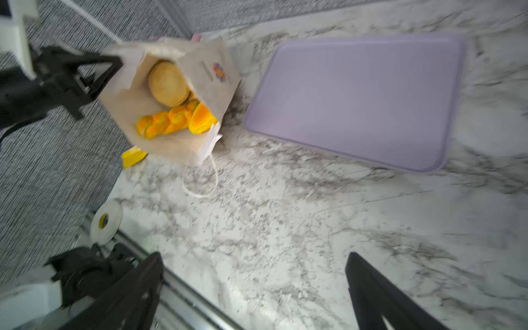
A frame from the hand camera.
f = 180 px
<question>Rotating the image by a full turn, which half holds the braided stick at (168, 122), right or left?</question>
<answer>left</answer>
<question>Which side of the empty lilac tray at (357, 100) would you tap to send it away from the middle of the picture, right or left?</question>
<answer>left</answer>
